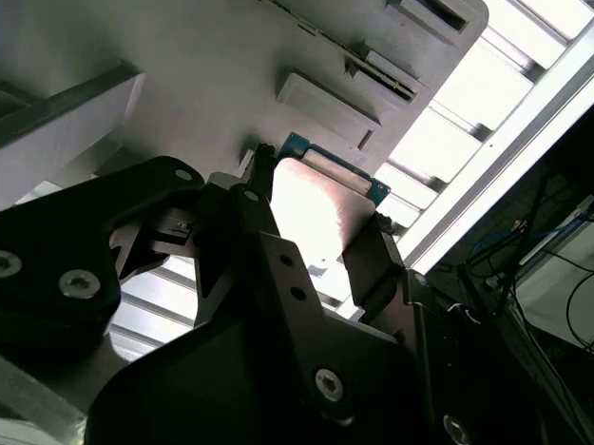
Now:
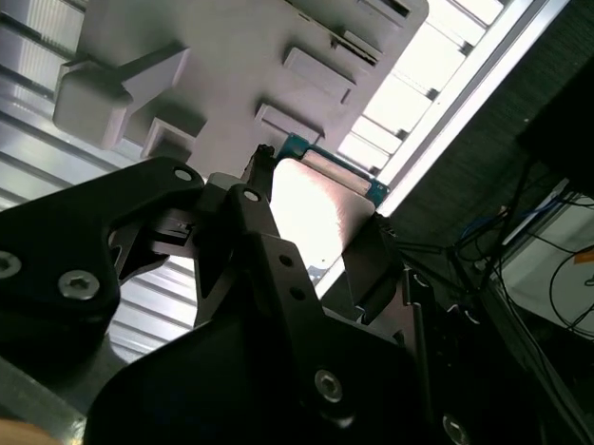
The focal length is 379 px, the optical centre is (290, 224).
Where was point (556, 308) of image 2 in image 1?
[573, 328]
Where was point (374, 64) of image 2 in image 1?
[409, 98]
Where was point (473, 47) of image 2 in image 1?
[546, 70]
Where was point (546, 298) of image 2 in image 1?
[563, 317]
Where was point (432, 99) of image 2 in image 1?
[482, 140]
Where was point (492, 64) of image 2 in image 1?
[570, 94]
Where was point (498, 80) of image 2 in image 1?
[576, 116]
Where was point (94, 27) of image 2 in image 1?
[7, 42]
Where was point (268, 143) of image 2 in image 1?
hidden
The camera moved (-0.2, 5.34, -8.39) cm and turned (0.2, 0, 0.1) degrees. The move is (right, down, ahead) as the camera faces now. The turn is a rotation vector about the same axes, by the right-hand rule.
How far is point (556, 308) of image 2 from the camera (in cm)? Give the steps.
Match in image 1: (573, 328)
Lens distortion: small
Corrected for the turn = (573, 328) rotated by (-0.2, 0, -0.1) degrees = (573, 329)
Parallax in y = 329 - 308 = 21 px
Pixels from centre = 329 - 224 = 105 px
Depth = (focal length * move down - pixels from centre * move ahead) / parallax = (379 * 5.34 - 105 * (-8.39)) / 21 = (2023.86 - (-880.95)) / 21 = 2904.81 / 21 = 138.3 cm
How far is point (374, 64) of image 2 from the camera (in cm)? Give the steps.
Match in image 1: (409, 98)
Lens distortion: small
Corrected for the turn = (409, 98) rotated by (-0.2, 0, -0.1) degrees = (409, 99)
Parallax in x = 409 - 374 = 35 px
Pixels from centre = 409 - 290 = 119 px
Depth = (focal length * move right - pixels from centre * move ahead) / parallax = (379 * (-0.2) - 119 * (-8.39)) / 35 = (-75.8 - (-998.41)) / 35 = 922.61 / 35 = 26.4 cm
